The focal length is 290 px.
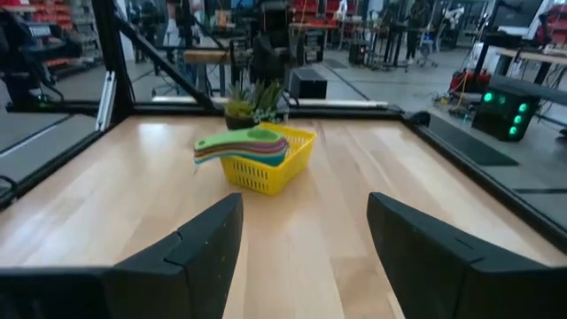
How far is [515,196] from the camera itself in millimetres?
431

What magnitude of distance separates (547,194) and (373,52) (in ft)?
13.334

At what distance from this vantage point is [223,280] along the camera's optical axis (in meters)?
0.079

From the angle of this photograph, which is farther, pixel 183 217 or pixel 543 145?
pixel 543 145

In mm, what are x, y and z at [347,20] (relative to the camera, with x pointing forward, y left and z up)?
(5488, -1261, 2633)

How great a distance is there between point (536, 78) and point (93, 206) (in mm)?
4033

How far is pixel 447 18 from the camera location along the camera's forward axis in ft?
16.700

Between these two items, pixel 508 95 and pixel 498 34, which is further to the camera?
pixel 498 34

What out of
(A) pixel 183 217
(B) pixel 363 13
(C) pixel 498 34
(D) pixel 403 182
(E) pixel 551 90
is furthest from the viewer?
(B) pixel 363 13

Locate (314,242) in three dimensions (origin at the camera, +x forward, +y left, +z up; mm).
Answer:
(350, -40, -103)

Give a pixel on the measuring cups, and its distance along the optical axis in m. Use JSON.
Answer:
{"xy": [244, 143], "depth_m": 0.419}

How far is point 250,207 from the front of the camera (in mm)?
408

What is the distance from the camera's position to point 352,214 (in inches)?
15.85

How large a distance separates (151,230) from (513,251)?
17.63 inches

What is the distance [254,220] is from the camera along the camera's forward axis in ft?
1.254

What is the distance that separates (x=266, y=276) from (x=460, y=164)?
43.5 cm

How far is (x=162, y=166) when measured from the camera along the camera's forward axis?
1.653 feet

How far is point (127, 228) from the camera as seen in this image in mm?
357
